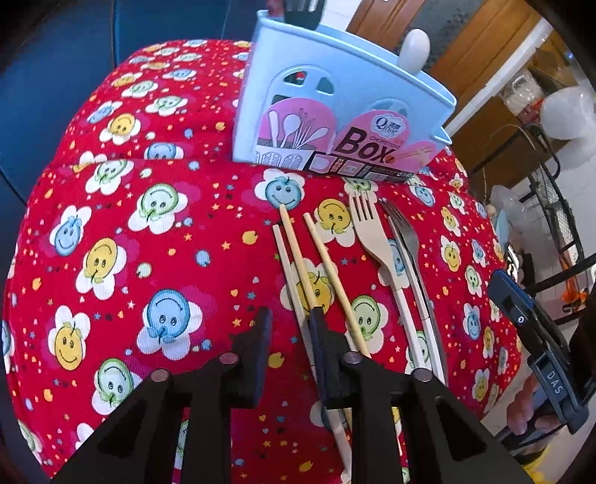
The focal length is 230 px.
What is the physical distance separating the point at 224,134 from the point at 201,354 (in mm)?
180

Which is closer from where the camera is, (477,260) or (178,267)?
(178,267)

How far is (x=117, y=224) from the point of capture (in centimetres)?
11.5

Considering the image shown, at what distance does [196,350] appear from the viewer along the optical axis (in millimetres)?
107

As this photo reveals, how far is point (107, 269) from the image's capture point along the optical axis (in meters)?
0.104

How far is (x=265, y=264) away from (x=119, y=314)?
0.307 feet

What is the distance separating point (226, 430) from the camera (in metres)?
0.050

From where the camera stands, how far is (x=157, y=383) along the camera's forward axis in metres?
0.061

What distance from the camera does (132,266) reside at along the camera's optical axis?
110 mm

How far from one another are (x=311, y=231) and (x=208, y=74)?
0.235m

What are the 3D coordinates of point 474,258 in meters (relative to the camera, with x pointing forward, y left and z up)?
(0.209, -0.213, -0.005)

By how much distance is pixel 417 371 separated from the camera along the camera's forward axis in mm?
65

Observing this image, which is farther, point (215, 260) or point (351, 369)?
point (215, 260)

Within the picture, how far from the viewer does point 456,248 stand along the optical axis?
201 millimetres

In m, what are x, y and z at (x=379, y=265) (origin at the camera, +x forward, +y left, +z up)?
(0.160, -0.063, -0.007)

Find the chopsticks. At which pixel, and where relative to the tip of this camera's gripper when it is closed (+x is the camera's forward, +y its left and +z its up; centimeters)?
(298,256), offset (0.9, -0.3, 3.4)

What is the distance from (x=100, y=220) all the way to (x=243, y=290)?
0.110 m

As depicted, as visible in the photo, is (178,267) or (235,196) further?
(235,196)
